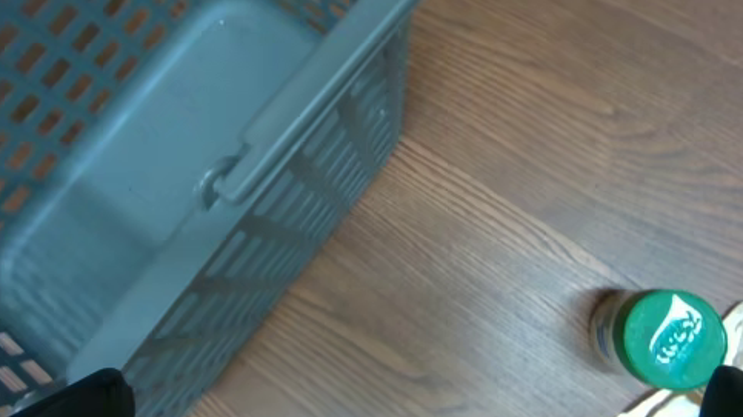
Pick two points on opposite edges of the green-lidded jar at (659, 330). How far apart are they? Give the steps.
Physical span ≈ 6.2 cm
Edges: (659, 290), (659, 386)
Span in pixels = 386 − 290 = 96 px
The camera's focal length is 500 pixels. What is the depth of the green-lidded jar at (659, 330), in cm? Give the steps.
Depth = focal length × physical span / span in pixels = 500 × 6.2 / 96 = 32.3 cm
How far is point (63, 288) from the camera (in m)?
0.418
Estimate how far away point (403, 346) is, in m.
0.422
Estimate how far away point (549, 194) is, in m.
0.432
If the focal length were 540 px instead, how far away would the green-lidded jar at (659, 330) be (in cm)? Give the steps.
Depth = focal length × physical span / span in pixels = 540 × 6.2 / 96 = 34.9 cm
